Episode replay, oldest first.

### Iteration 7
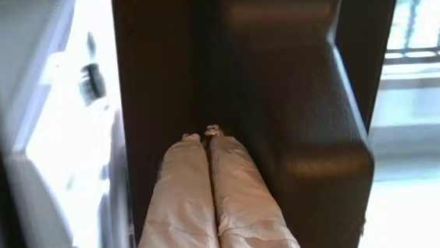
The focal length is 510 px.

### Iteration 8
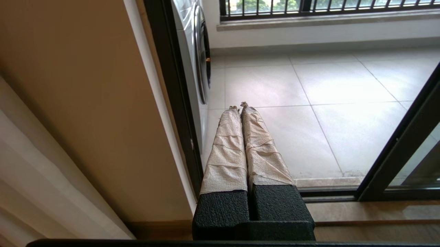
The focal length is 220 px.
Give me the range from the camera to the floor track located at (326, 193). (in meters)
1.05 meters

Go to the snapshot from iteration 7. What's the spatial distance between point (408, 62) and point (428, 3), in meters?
0.23 meters

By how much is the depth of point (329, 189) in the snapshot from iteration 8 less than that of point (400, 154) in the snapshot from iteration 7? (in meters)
1.10 meters

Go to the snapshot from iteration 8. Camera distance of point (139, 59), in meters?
0.45 meters

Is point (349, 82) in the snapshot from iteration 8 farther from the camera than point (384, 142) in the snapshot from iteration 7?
nope

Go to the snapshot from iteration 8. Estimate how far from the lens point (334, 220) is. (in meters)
0.96 meters

